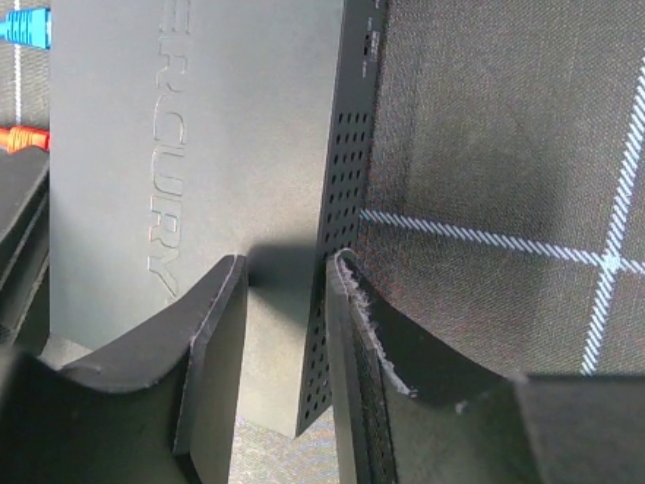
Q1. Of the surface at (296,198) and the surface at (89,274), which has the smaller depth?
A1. The surface at (296,198).

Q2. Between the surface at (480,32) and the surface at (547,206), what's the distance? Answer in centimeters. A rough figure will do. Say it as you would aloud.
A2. Four centimetres.

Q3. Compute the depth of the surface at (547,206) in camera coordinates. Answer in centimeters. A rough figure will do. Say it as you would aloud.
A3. Fourteen centimetres.

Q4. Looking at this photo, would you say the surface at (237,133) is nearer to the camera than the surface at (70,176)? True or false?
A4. True.

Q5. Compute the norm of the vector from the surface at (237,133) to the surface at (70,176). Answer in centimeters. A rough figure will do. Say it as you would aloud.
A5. Six centimetres.

